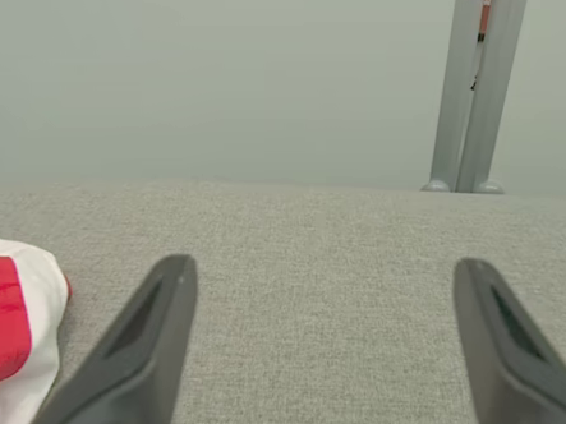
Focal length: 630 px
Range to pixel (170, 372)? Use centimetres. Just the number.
8.8
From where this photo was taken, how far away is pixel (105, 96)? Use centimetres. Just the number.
75.3
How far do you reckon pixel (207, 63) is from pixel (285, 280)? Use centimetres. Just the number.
45.0
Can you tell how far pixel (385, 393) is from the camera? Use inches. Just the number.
10.4
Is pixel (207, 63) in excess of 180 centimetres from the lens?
no
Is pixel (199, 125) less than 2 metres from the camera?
yes
